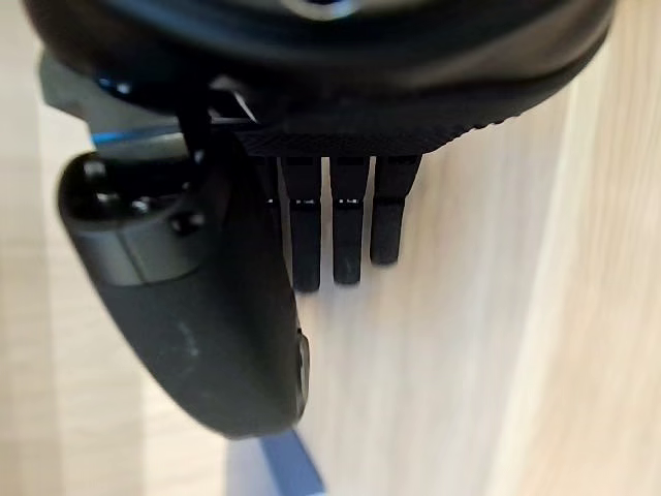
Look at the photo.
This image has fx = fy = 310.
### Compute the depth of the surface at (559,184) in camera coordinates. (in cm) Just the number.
12.0

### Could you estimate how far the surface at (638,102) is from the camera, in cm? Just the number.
10.6

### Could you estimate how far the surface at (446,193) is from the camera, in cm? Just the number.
13.6

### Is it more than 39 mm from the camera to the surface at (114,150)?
Yes.

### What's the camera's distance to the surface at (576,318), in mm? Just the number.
130

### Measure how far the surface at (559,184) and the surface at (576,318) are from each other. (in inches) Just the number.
2.2

